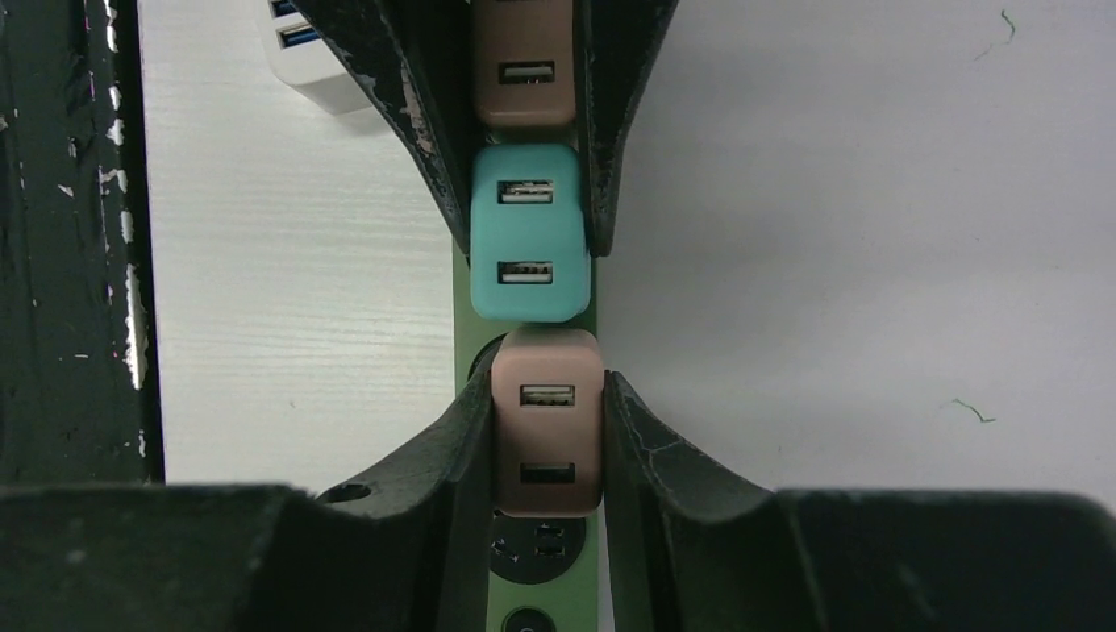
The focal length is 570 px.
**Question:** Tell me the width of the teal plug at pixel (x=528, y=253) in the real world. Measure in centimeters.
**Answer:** 2.5 centimeters.

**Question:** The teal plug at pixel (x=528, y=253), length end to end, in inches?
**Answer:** 1.5 inches.

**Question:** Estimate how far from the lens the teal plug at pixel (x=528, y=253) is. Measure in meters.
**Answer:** 0.127 meters.

